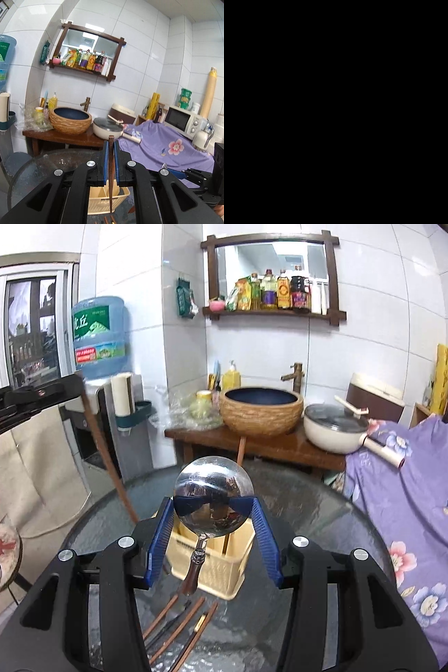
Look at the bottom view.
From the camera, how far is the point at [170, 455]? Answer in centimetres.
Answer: 111.2 centimetres.
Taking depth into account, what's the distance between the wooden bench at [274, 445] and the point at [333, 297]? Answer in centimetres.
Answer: 82.1 centimetres.
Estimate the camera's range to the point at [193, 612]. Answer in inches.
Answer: 11.0 inches.
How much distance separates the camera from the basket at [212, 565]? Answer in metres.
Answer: 0.262 metres.
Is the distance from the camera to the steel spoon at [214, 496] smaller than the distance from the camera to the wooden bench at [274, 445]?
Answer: Yep.
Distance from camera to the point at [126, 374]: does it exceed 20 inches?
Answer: Yep.
